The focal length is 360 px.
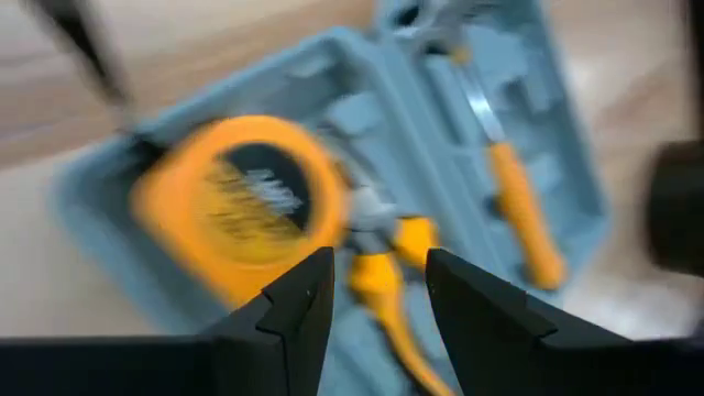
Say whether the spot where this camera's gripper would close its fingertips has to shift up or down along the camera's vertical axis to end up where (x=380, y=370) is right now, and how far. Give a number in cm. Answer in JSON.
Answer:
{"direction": "down", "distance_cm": 5.8}

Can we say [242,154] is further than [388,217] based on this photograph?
No

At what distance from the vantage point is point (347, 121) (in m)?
0.147

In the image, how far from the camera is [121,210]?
0.116 metres

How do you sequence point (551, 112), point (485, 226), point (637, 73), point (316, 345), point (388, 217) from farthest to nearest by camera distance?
point (637, 73) > point (551, 112) > point (485, 226) > point (388, 217) > point (316, 345)

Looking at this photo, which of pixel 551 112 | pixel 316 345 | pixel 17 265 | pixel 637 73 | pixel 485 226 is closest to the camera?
pixel 316 345

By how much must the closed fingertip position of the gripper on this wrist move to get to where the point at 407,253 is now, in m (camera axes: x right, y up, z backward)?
(0.014, -0.005, -0.054)

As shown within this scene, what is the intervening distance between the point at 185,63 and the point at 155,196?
5.9 cm

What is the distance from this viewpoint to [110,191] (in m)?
0.112

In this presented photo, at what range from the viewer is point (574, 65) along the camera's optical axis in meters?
0.273

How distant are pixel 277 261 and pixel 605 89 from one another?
1.049ft

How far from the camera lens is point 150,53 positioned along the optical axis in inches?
5.08

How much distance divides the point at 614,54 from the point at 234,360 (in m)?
0.385

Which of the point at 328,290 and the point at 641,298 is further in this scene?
the point at 641,298

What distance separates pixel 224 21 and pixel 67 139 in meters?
0.072

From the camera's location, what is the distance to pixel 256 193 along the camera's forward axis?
11.7cm

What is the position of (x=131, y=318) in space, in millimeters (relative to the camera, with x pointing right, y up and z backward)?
(-82, -43, -129)

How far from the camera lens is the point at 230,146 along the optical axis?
11.6 cm

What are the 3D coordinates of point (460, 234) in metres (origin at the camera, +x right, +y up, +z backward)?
(0.054, -0.017, -0.184)

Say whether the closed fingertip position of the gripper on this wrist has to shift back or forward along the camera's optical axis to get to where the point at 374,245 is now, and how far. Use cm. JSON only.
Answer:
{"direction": "forward", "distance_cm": 4.6}

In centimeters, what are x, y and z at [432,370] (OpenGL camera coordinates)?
(4.0, -8.7, -18.3)

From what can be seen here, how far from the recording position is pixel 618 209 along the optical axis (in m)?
0.318

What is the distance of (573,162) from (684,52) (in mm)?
266

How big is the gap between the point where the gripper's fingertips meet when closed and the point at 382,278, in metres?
0.048

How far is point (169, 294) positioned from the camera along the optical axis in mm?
129

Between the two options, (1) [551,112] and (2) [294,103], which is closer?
(2) [294,103]

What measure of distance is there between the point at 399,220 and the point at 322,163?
0.052 m
